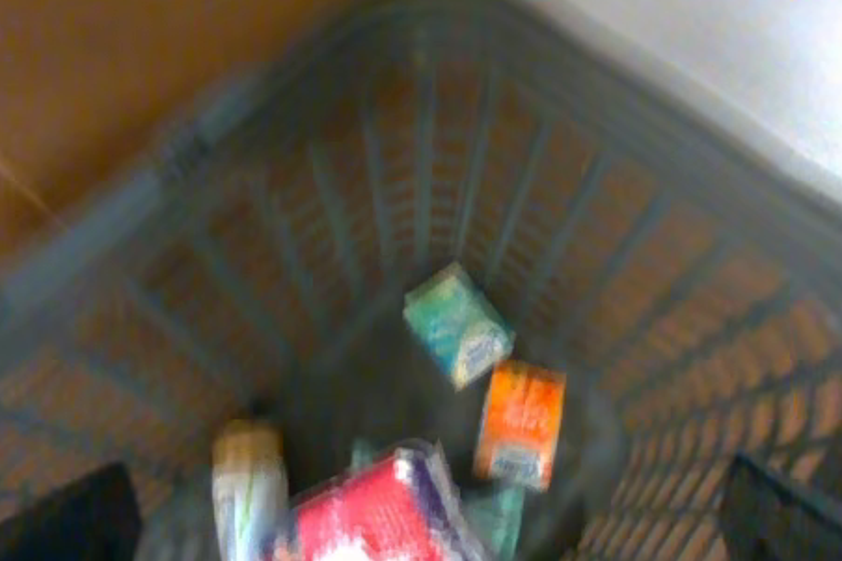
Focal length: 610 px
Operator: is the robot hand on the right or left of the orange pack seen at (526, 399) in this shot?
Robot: left
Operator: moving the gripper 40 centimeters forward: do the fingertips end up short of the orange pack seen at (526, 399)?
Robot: no
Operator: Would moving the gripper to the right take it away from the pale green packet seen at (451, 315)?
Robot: no
